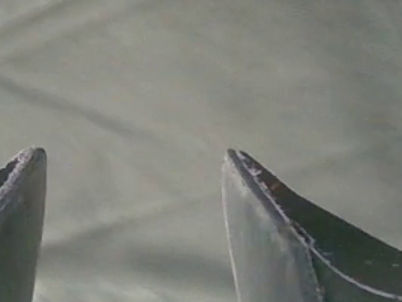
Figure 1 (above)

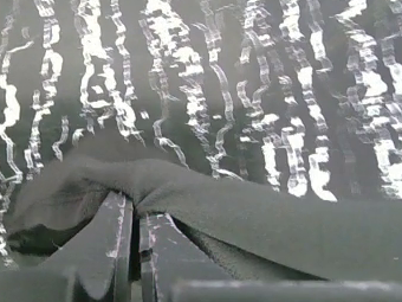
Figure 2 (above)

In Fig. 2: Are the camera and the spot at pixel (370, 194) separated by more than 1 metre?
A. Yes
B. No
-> B
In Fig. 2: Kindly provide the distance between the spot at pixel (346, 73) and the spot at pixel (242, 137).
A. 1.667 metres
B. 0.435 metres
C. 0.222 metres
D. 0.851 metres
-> C
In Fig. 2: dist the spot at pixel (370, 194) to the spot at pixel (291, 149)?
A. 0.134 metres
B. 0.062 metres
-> A
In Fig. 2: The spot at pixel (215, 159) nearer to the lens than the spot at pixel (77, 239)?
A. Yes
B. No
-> B
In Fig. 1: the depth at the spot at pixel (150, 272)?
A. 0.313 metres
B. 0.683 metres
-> A
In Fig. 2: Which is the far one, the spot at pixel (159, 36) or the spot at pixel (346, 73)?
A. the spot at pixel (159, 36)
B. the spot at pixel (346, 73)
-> B
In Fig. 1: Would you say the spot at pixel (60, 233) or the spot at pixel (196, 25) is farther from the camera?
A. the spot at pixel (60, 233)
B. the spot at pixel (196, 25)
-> A
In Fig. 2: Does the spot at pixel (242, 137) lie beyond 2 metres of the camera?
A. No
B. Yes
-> A
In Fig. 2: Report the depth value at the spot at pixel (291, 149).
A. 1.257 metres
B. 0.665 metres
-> B
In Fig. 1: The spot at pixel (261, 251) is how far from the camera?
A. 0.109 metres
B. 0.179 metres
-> A
